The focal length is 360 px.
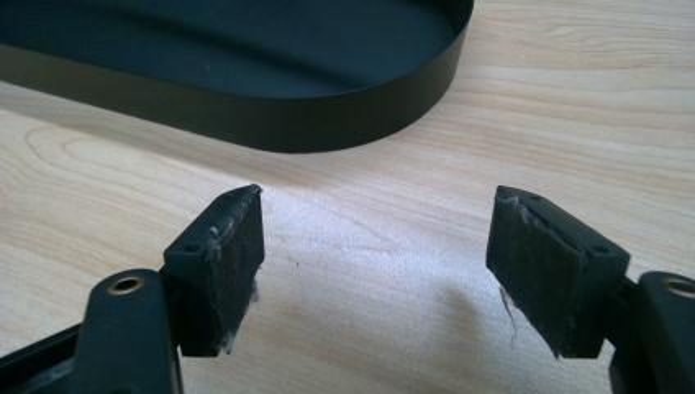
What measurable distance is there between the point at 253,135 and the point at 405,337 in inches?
3.71

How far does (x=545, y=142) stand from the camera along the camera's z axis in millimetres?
149

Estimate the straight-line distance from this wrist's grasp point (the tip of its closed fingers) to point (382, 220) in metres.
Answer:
0.019

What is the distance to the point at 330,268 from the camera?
121mm

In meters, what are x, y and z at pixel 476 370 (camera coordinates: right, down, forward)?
(0.037, 0.050, 0.102)

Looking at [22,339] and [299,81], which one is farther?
[299,81]

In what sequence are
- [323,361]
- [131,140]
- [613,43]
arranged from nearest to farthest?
[323,361]
[131,140]
[613,43]

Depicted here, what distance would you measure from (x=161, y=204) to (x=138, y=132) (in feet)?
0.147

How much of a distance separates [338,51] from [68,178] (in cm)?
13.7

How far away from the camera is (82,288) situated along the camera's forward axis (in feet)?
0.393

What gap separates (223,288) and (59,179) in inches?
4.84

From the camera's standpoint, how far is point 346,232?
0.128 metres

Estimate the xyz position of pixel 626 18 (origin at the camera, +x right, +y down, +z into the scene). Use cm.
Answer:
(15.6, -9.9, 19.7)

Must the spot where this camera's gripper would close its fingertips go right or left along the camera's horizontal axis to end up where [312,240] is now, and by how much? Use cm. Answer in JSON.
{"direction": "left", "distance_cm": 2.1}

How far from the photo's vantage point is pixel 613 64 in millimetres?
175

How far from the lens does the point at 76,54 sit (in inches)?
7.64

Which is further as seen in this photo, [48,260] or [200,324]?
[48,260]

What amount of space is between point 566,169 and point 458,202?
48 mm

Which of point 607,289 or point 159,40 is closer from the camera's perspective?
point 607,289

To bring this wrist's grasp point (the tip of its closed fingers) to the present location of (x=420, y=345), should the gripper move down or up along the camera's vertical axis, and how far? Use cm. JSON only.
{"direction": "down", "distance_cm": 3.8}

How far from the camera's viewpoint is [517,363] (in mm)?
103

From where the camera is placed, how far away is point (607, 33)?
190 mm

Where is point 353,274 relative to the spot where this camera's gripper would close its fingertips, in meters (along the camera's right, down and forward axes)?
(-0.007, 0.020, 0.007)

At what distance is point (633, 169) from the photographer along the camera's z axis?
0.140 metres

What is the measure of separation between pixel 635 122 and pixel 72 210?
23.6cm

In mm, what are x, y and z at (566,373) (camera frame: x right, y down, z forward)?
(63, 50, 101)

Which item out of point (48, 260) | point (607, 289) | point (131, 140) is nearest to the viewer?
point (607, 289)
